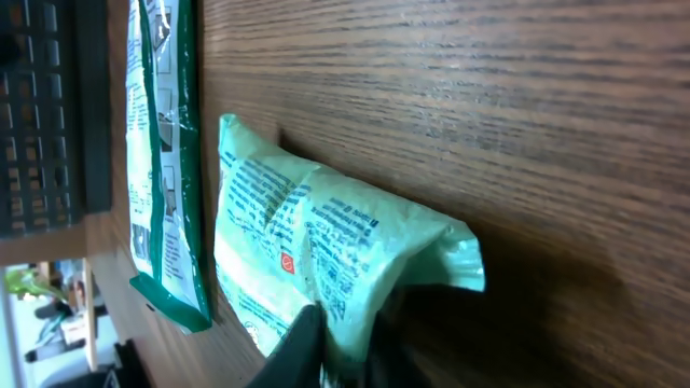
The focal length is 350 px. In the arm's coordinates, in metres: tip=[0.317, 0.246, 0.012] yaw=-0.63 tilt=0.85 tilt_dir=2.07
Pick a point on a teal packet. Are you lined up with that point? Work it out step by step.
Teal packet: at (327, 241)
Spot straight below the gripper: (395, 297)
Error right in the image: about 0.002 m
Error up in the image: about 0.024 m
Image right, in the arm's axes = (cos(yaw), sin(yaw)) = (cos(-0.63), sin(-0.63)) = (0.808, -0.589)
Image up, in the arm's axes = (-sin(yaw), cos(yaw)) = (0.589, 0.808)
Move = error right * image right + error up * image up = 0.002 * (0.808, -0.589) + 0.024 * (0.589, 0.808) = (0.016, 0.018) m
New position = tip + move = (0.317, 0.246) + (0.016, 0.018) = (0.333, 0.264) m
Length of the move = sqrt(0.016^2 + 0.018^2) = 0.024 m
Lined up (within 0.02 m)? 0.024 >= 0.02, so no
